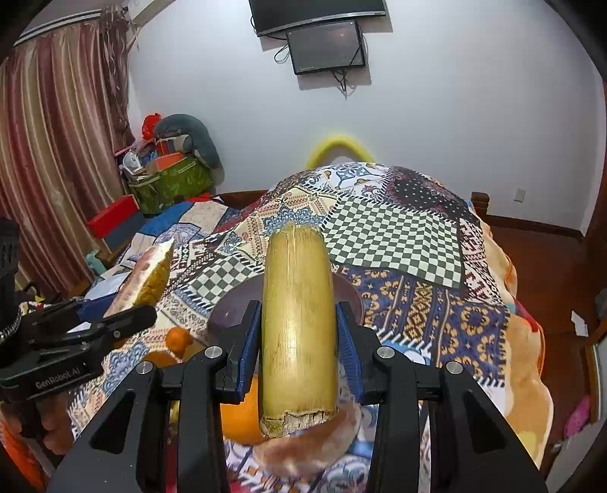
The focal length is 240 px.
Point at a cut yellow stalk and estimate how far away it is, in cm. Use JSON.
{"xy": [298, 396], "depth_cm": 7.7}
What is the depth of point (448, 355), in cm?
20.2
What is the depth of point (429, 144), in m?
1.09
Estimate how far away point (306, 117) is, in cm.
124.1
